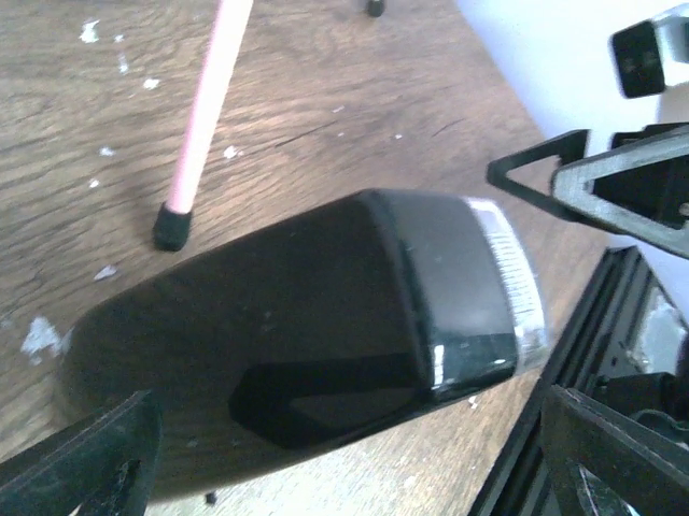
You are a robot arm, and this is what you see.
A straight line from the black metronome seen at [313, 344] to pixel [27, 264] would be 19.9 cm long.
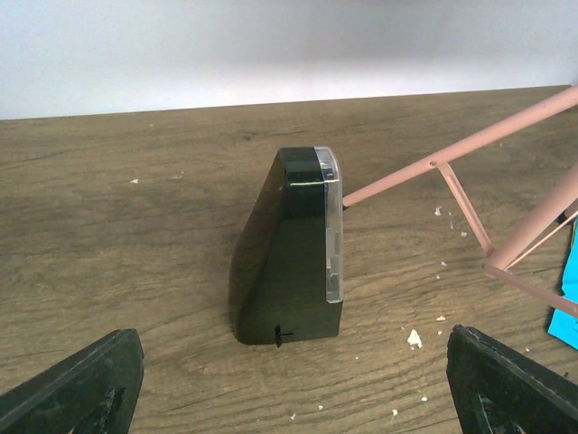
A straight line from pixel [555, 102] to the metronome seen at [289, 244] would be 22.0 cm long.
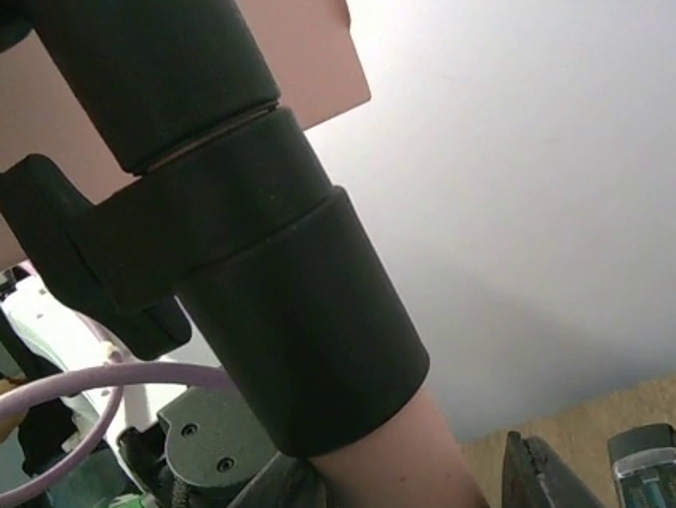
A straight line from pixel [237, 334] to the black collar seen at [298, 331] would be 0.8 cm long.
